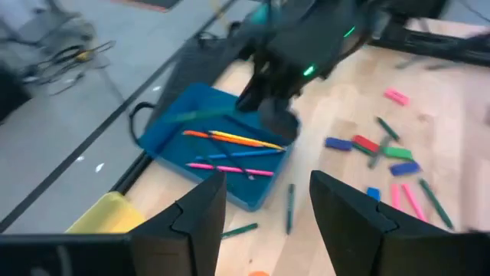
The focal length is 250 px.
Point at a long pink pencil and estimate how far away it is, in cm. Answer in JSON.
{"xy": [194, 165], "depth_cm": 48.1}
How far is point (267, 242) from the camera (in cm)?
39.5
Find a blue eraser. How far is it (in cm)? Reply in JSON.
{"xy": [342, 145], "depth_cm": 48.5}
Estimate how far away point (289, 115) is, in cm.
29.2
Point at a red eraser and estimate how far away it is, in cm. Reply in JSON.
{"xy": [360, 140], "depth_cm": 48.8}
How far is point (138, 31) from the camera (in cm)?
251.8
